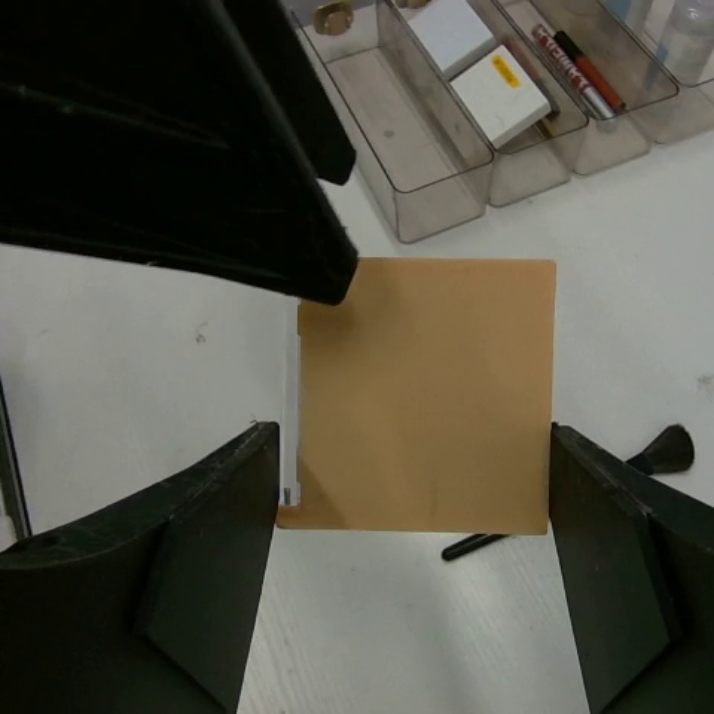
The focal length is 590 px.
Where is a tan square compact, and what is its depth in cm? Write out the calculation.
Pixel: (424, 357)
Edge pixels: (411, 532), (420, 260)
Size in pixels = √((420 − 411)² + (532 − 260)²) = 272 px
Actual size ≈ 6.7 cm
Distance = focal length × actual size / size in pixels = 590 × 6.7 / 272 = 14.5 cm
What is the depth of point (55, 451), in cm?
38.2
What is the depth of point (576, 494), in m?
0.117
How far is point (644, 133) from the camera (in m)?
0.463
